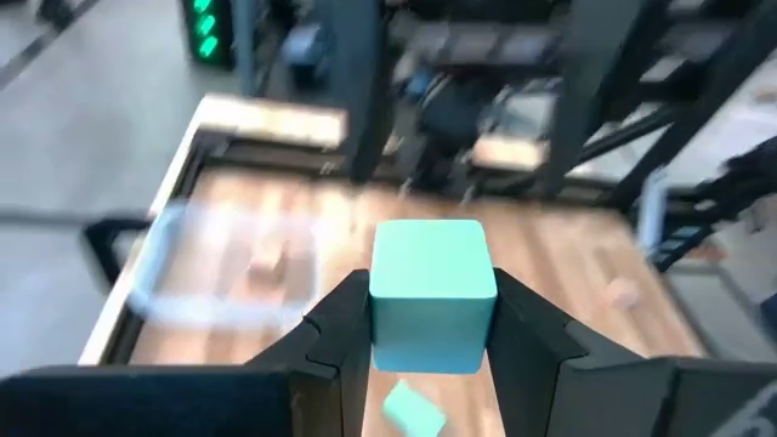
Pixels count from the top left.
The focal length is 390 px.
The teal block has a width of 1.1 inches.
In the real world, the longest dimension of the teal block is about 1.6 inches.
